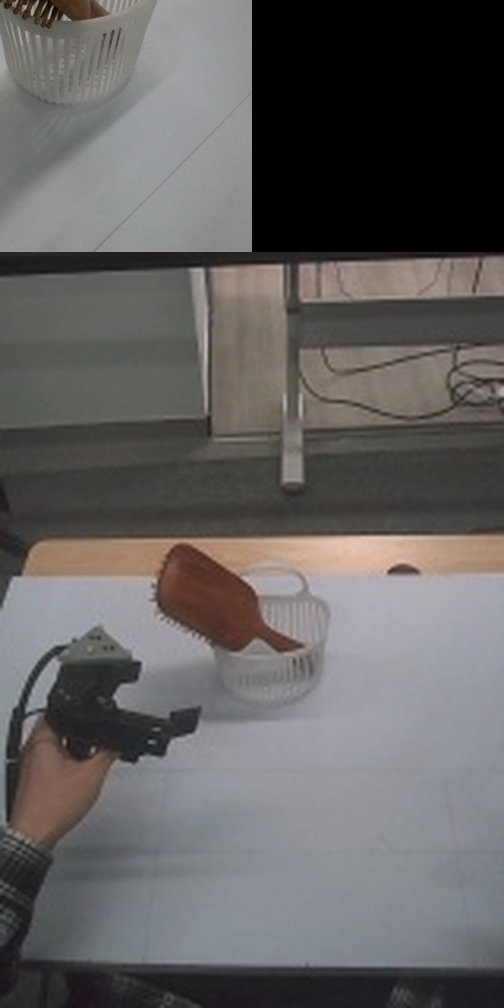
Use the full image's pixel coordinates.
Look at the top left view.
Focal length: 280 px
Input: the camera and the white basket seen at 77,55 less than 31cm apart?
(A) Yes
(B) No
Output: A
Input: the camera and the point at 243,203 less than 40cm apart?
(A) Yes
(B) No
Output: A
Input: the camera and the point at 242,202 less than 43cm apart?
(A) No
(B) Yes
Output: B
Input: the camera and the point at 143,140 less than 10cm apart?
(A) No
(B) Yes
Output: A
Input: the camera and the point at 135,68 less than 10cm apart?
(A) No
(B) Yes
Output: A
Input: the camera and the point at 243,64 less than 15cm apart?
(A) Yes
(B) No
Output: B
